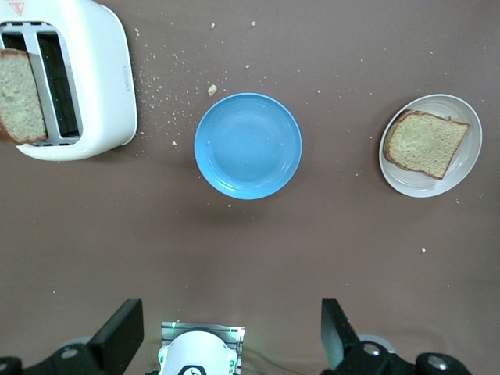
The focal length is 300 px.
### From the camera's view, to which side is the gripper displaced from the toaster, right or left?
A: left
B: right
B

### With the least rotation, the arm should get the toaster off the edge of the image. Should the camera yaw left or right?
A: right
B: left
A

